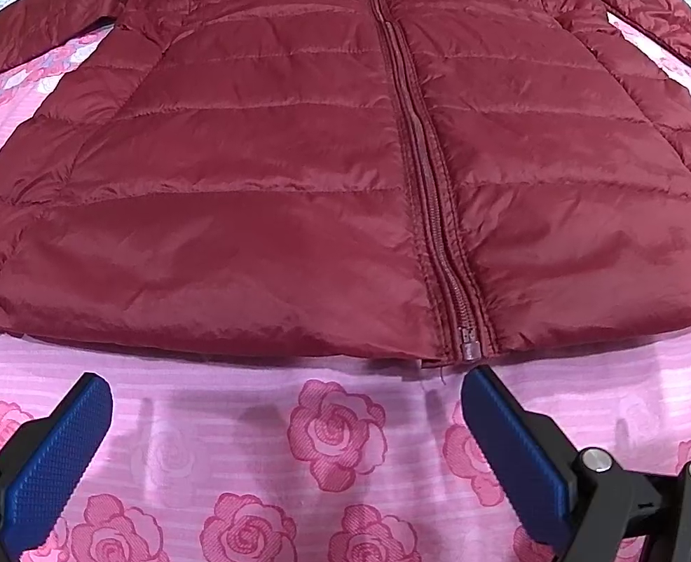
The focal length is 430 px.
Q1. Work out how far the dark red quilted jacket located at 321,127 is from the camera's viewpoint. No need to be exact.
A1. 19 cm

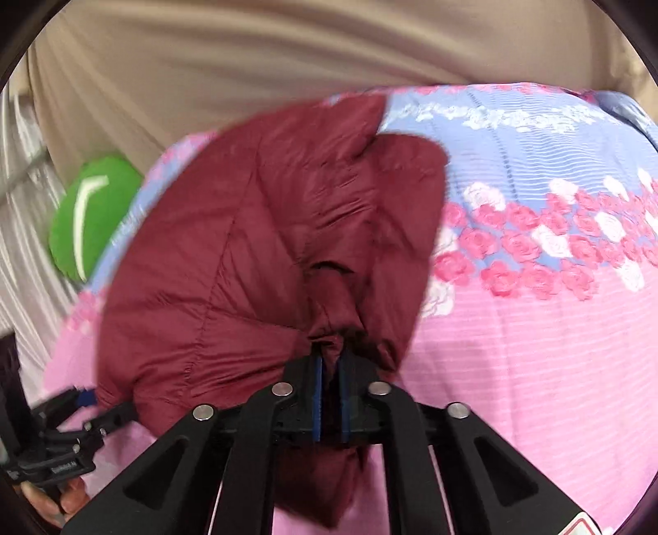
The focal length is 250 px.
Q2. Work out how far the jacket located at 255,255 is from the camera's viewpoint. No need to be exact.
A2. 13 cm

